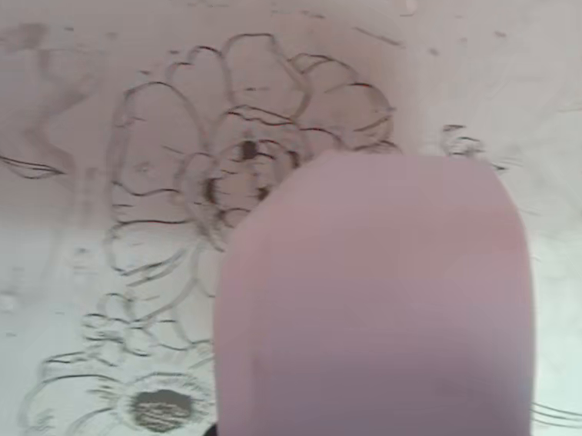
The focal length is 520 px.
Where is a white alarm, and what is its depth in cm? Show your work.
Location: (376, 318)
Edges: (217, 394), (532, 394)
Span in pixels = 532 − 217 = 315 px
Actual span ≈ 4.5 cm
Depth = focal length × actual span ÷ span in pixels = 520 × 4.5 ÷ 315 = 7.4 cm
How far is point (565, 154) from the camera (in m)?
0.188
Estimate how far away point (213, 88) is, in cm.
18.6
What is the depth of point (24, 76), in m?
0.185
